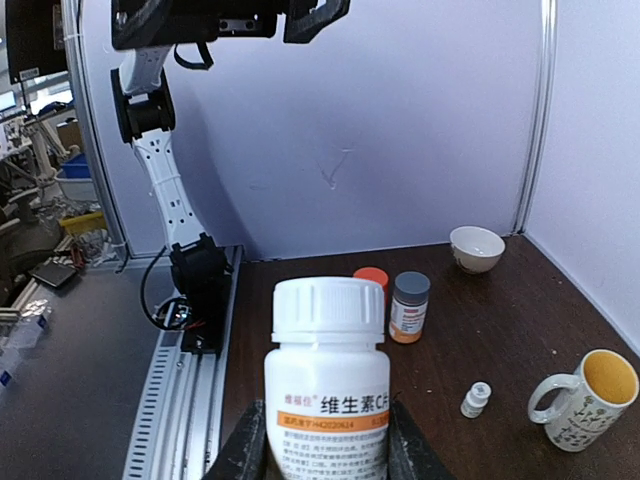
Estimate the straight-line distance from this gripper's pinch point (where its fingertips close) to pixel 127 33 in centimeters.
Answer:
21.0

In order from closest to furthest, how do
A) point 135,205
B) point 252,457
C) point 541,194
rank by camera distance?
point 252,457 → point 135,205 → point 541,194

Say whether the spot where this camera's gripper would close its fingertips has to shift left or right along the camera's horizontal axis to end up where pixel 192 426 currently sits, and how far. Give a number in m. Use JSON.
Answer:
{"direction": "left", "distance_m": 0.180}

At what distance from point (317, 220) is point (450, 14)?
53.7cm

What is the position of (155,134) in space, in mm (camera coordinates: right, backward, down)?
(-266, -472, -162)

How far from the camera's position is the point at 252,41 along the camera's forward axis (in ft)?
1.810

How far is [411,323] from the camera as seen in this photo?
47.9 centimetres

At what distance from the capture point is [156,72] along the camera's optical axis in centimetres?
39.7

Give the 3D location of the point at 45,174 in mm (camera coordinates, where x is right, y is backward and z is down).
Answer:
(-1061, -972, -241)

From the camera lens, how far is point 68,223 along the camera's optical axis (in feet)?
2.535

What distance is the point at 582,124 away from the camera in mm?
555

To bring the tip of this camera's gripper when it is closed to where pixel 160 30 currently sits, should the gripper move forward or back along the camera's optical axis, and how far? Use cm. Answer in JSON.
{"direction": "forward", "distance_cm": 7.2}

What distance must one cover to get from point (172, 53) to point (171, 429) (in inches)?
24.87

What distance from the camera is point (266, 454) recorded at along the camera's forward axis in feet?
0.229

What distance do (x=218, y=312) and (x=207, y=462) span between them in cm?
26.7

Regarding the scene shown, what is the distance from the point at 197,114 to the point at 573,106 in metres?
0.801

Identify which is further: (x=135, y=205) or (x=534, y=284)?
(x=135, y=205)

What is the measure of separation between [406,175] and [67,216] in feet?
3.071

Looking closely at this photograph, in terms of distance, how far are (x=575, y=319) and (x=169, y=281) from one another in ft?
2.675

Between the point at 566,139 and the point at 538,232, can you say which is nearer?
the point at 566,139

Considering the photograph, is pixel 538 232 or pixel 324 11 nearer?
pixel 324 11

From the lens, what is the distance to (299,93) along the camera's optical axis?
0.615 m

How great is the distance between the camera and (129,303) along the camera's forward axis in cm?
59.6

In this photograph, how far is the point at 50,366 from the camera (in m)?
0.438

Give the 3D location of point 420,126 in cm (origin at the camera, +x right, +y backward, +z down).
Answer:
(20.3, -67.6, -23.6)

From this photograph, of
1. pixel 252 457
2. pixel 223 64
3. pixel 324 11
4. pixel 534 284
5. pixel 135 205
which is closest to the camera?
pixel 252 457

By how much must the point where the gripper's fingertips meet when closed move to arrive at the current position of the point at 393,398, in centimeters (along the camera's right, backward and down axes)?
(9.3, -33.3, 16.6)
